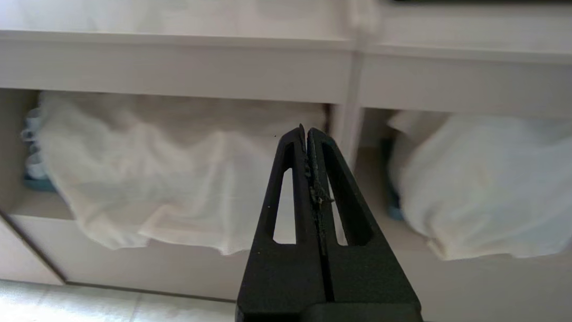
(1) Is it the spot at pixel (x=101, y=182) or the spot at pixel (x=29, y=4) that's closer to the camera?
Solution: That's the spot at pixel (x=29, y=4).
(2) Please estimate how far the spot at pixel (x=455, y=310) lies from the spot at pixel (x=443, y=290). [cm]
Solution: About 13.3 cm apart.
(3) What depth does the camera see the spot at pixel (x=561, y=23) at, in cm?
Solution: About 47.5 cm.
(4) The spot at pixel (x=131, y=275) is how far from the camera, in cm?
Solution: That's 101.2 cm.
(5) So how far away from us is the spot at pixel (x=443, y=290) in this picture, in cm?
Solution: I'd estimate 88.0 cm.
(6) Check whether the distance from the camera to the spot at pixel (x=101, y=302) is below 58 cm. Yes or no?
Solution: No.
